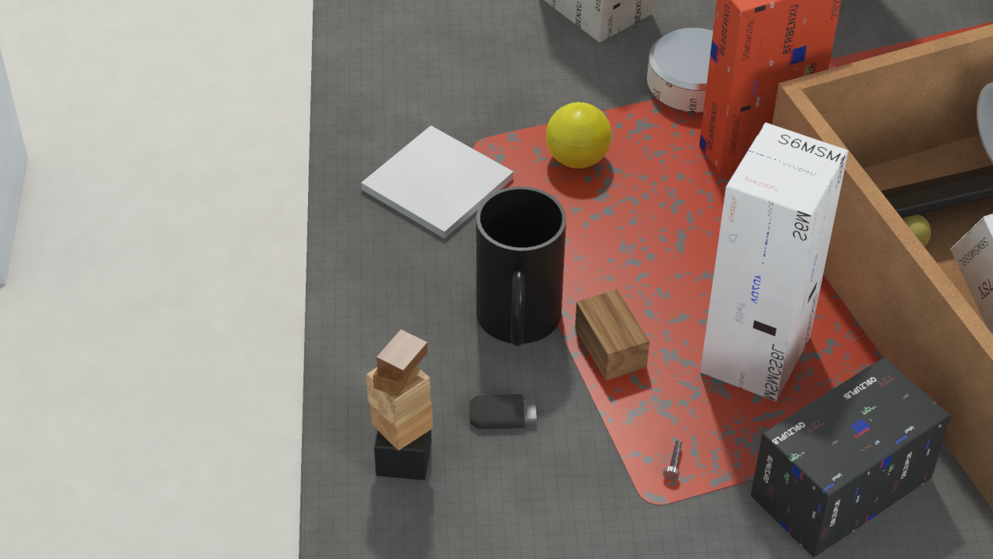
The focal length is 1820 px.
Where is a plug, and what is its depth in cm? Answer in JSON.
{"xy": [502, 411], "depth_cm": 138.6}
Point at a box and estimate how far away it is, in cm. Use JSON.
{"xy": [771, 258], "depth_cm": 130.1}
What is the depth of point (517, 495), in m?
1.344
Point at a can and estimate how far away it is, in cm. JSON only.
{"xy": [680, 68], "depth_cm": 161.7}
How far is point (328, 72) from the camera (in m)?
1.664
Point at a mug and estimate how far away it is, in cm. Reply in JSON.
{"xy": [520, 274], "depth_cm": 136.6}
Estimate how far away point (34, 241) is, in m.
2.606
